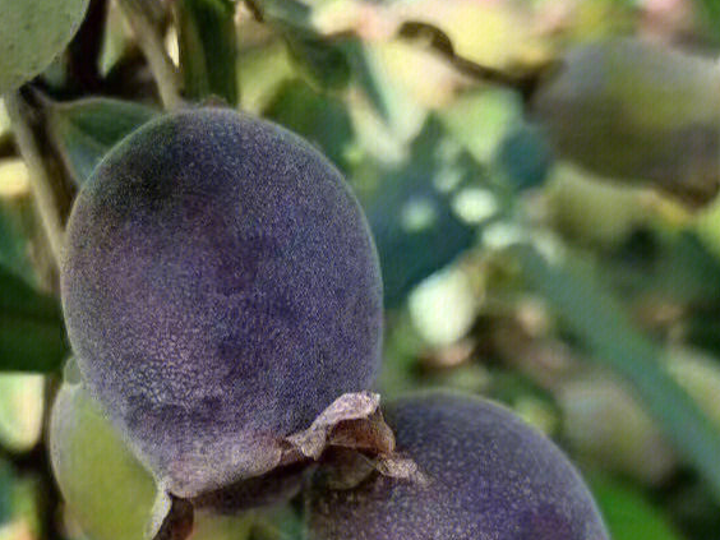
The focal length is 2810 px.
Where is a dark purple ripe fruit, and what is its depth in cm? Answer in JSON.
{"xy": [224, 309], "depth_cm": 9.5}
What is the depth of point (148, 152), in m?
0.098
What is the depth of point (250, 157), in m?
0.098
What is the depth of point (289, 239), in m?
0.097
